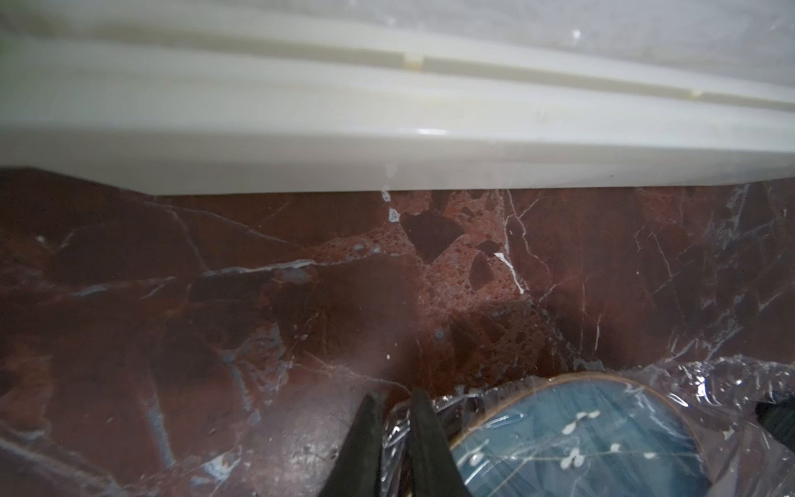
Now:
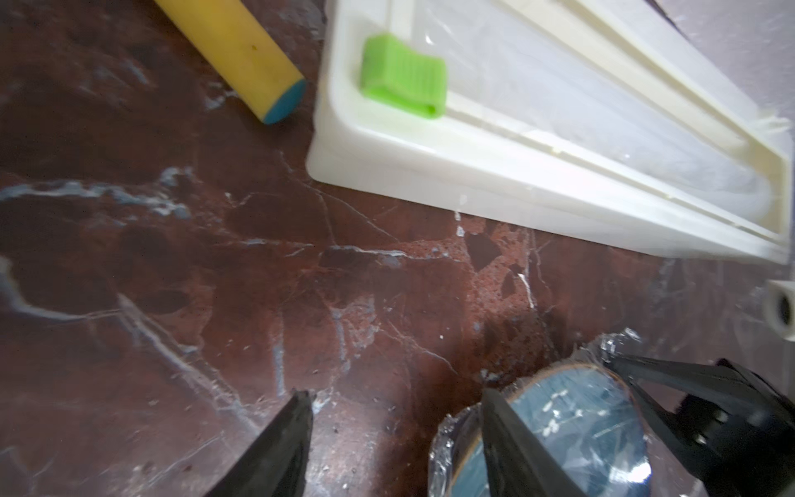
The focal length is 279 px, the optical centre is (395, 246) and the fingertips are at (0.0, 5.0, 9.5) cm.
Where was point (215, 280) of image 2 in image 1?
[48, 347]
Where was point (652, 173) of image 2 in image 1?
[654, 57]
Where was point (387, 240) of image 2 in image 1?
[284, 250]
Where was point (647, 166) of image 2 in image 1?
[637, 45]
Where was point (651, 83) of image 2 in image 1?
out of view
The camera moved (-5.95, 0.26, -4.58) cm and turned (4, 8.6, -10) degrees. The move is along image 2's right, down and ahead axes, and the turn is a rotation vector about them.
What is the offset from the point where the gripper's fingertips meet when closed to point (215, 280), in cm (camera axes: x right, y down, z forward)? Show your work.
Match in image 1: (48, 347)
Lens distortion: small
Corrected for the turn = (48, 347) rotated by (-4, -8.6, 10) degrees = (-116, 314)
Parallax in x = -116 − 215 = -331 px
Pixels from centre = -116 − 395 = -511 px
Depth = (focal length × move right − pixels from centre × move ahead) / parallax = (279 × (-5.95) − (-511) × (-4.58)) / (-331) = (-1660.05 − 2340.38) / (-331) = -4000.43 / (-331) = 12.1 cm
Right of the camera = (x − centre x) × depth / focal length = (215 − 395) × 12.1 / 279 = -7.8 cm
Down from the camera = (y − centre y) × depth / focal length = (280 − 246) × 12.1 / 279 = 1.5 cm
Offset = (right, down, depth) − fingertips = (-7.8, 1.5, 12.1) − (0.0, 5.0, 9.5) = (-7.8, -3.5, 2.6) cm
If I closed now, would that point be between the fingertips? no
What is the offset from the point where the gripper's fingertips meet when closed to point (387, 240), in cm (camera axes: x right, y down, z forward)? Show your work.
Match in image 1: (284, 250)
Lens distortion: small
Corrected for the turn = (284, 250) rotated by (-4, -8.6, 10) degrees = (231, 246)
Parallax in x = 231 − 387 = -156 px
Pixels from centre = 231 − 395 = -164 px
Depth = (focal length × move right − pixels from centre × move ahead) / parallax = (279 × (-5.95) − (-164) × (-4.58)) / (-156) = (-1660.05 − 751.12) / (-156) = -2411.17 / (-156) = 15.5 cm
Right of the camera = (x − centre x) × depth / focal length = (387 − 395) × 15.5 / 279 = -0.4 cm
Down from the camera = (y − centre y) × depth / focal length = (240 − 246) × 15.5 / 279 = -0.3 cm
Offset = (right, down, depth) − fingertips = (-0.4, -0.3, 15.5) − (0.0, 5.0, 9.5) = (-0.4, -5.3, 6.0) cm
If I closed now, would that point be between the fingertips? no
